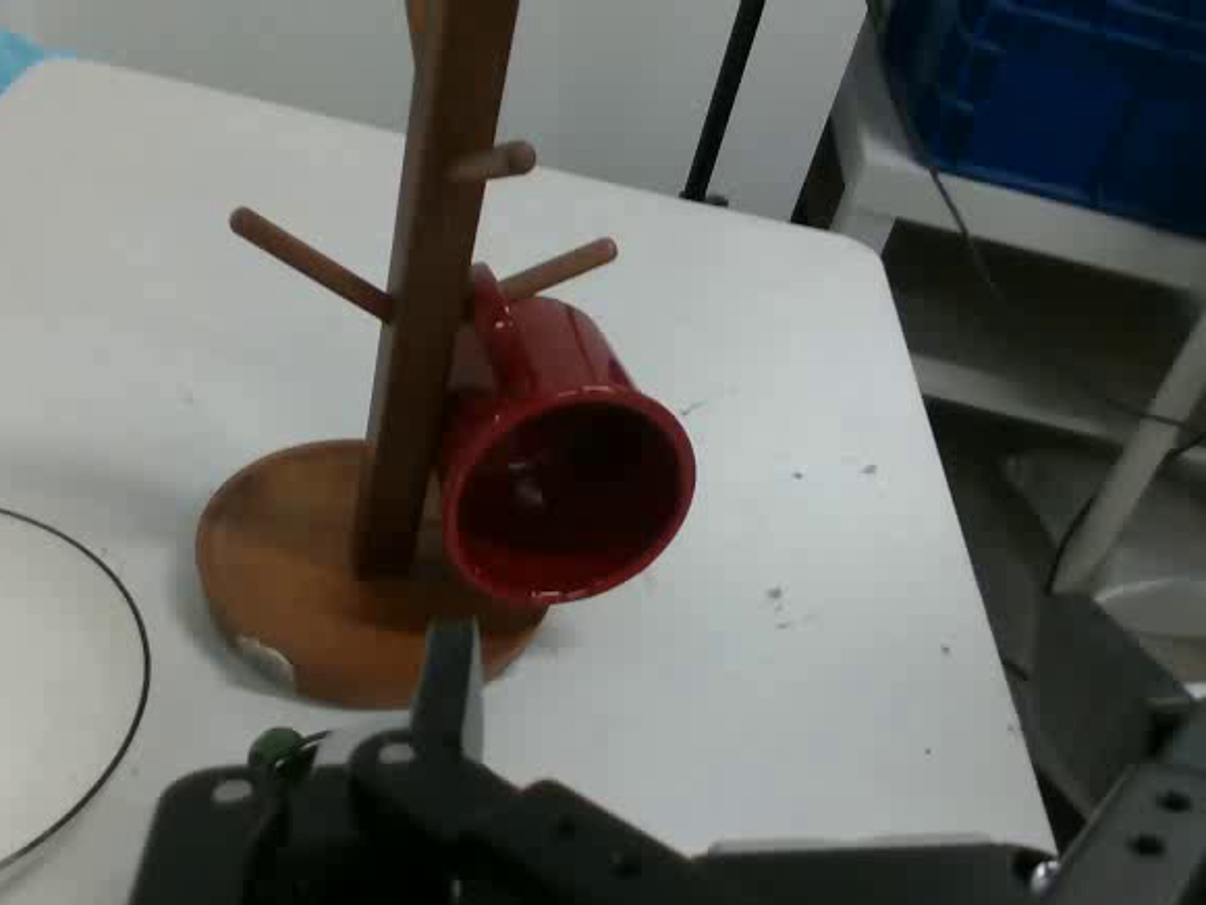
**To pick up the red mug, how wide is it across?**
About 95mm.

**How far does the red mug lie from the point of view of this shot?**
About 545mm.

